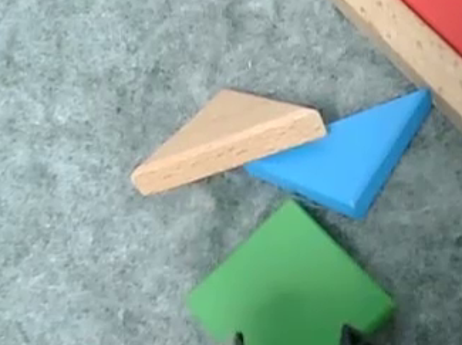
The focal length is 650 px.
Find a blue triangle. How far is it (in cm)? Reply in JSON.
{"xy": [347, 158], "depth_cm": 13.6}
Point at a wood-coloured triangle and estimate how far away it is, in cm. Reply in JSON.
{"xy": [229, 138], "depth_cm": 13.6}
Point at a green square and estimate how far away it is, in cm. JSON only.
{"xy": [290, 297], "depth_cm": 13.5}
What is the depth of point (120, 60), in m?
0.162
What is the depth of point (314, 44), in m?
0.151
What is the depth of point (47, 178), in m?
0.161
